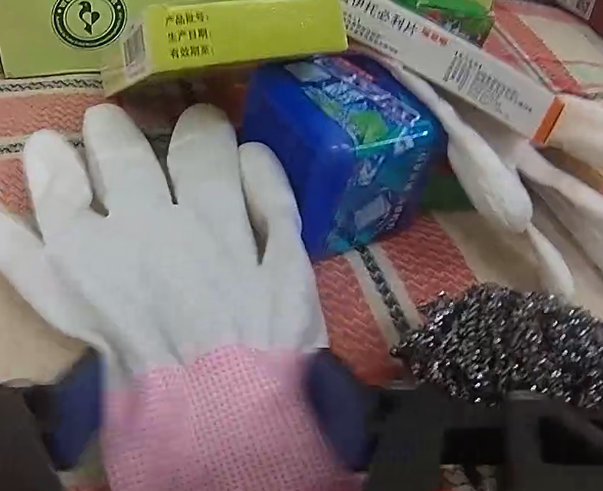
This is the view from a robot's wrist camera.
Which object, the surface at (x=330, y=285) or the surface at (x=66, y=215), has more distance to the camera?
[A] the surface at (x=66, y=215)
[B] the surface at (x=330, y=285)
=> [B]
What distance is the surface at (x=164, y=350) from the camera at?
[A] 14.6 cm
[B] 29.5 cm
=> [A]
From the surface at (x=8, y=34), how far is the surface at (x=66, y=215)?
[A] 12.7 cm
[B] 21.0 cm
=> [A]
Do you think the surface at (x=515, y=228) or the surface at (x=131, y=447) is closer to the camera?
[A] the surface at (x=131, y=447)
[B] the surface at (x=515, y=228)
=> [A]
